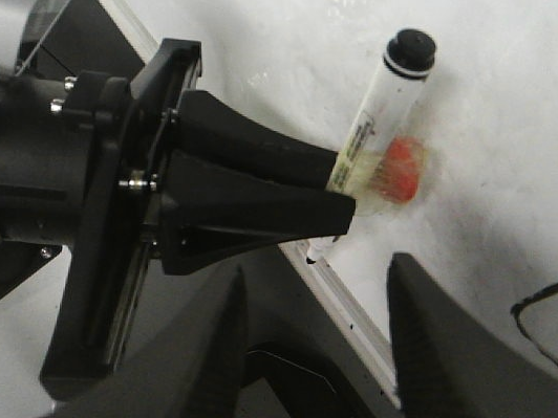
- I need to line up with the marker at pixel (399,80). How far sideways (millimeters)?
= 28 right
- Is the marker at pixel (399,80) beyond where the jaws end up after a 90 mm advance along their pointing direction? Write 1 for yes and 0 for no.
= 0
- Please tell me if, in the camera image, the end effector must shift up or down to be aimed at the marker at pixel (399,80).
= up
